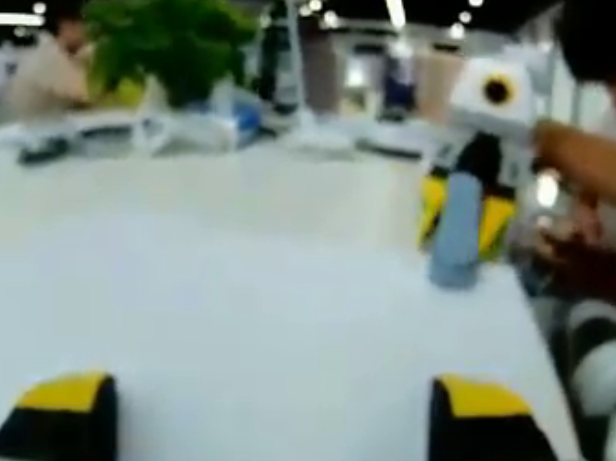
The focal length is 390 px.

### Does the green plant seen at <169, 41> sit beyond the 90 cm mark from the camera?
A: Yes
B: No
B: No

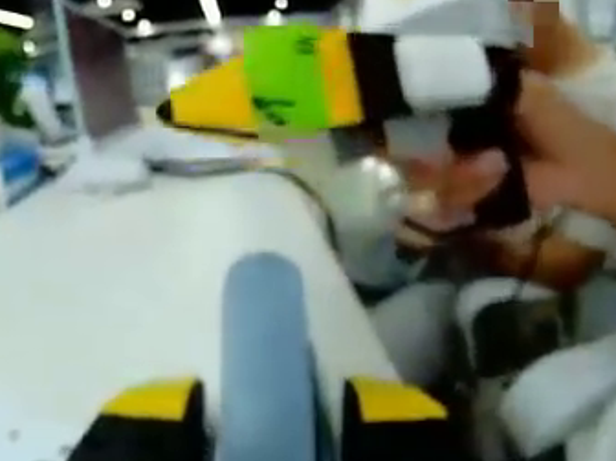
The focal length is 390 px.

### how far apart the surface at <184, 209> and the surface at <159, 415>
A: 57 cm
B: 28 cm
B: 28 cm

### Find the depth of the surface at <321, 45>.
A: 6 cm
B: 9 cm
B: 9 cm

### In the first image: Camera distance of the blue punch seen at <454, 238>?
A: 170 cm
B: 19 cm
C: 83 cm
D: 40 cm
B: 19 cm

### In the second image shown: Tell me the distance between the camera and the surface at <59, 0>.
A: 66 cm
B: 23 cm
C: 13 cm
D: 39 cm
D: 39 cm

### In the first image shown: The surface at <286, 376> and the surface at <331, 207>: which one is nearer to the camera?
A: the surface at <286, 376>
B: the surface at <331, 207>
A: the surface at <286, 376>

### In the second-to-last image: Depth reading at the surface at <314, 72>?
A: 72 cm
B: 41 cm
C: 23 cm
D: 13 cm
A: 72 cm

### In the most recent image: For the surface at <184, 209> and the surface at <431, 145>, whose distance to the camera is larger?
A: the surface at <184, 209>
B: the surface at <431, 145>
A: the surface at <184, 209>

